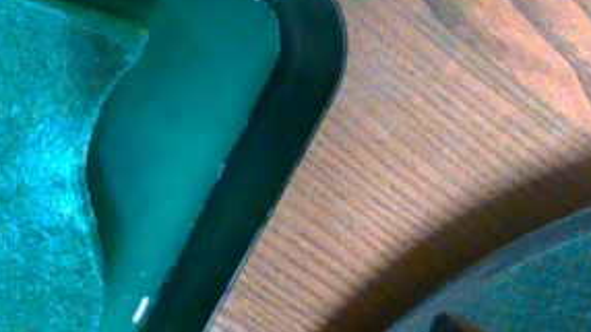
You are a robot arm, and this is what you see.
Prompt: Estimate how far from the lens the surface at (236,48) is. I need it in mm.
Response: ~204 mm

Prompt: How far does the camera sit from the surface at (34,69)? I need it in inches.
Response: ~7 in

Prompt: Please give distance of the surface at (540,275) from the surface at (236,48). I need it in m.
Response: ~0.12 m

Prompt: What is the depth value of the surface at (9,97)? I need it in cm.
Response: ~17 cm

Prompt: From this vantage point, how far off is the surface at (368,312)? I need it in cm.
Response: ~24 cm

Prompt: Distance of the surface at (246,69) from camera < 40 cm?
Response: Yes

